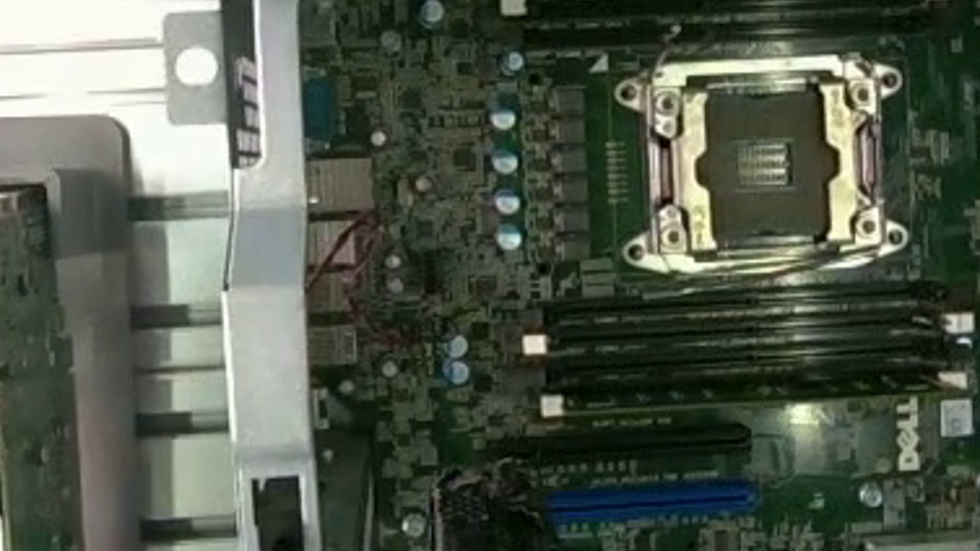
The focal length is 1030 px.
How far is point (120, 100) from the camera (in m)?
0.374
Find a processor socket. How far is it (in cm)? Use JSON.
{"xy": [762, 146], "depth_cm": 35.8}
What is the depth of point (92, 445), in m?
0.371
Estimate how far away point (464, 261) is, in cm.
35.9
